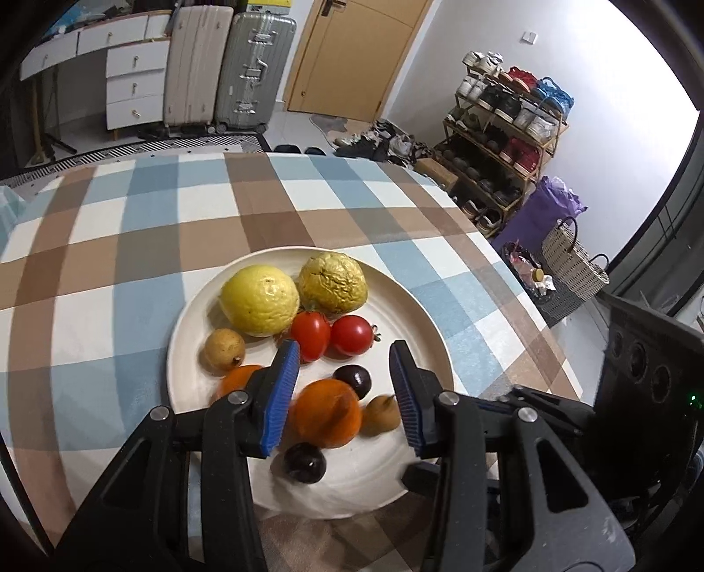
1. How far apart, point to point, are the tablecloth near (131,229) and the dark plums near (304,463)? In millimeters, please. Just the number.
252
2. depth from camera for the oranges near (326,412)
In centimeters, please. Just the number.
12.5
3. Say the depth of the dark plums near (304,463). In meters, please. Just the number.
0.120
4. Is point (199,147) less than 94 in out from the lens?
yes
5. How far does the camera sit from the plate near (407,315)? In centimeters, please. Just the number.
22.6
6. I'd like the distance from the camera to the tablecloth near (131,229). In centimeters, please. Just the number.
20.2
